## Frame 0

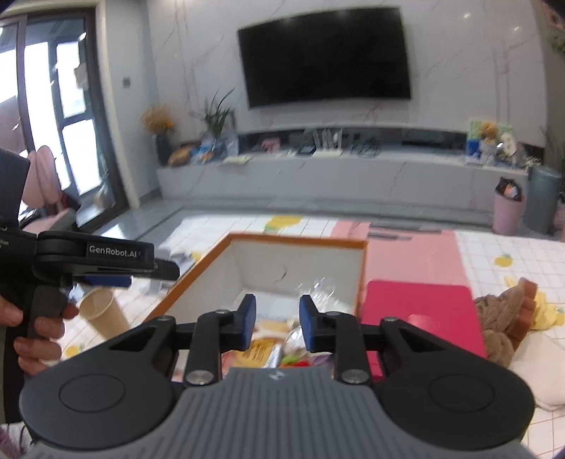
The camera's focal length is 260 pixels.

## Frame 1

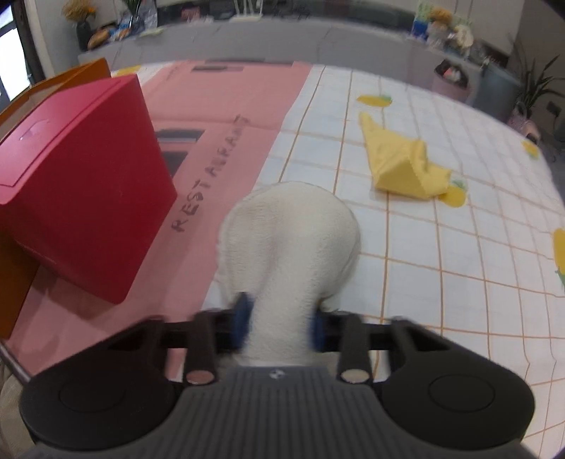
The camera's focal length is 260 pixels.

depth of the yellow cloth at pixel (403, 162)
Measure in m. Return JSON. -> {"estimate_m": 0.20}
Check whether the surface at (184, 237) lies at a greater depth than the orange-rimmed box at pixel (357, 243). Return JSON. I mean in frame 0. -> {"estimate": true}
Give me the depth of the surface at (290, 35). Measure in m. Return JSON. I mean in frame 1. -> {"estimate_m": 1.19}
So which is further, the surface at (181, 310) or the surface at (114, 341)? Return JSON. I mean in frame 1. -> {"estimate": "surface at (181, 310)"}
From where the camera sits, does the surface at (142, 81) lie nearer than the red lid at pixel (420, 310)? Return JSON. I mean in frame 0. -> {"estimate": false}
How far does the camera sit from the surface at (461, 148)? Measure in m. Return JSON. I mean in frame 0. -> {"estimate_m": 1.48}
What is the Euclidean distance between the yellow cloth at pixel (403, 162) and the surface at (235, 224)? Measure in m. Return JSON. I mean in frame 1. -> {"estimate_m": 0.15}
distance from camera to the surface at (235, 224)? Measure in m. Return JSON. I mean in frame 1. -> {"estimate_m": 0.15}
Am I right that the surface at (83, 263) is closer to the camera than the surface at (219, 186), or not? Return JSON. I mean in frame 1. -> {"estimate": true}
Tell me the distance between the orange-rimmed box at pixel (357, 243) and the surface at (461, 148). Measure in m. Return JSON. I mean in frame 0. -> {"estimate_m": 1.77}
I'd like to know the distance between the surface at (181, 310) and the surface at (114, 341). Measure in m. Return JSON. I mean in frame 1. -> {"estimate_m": 0.09}
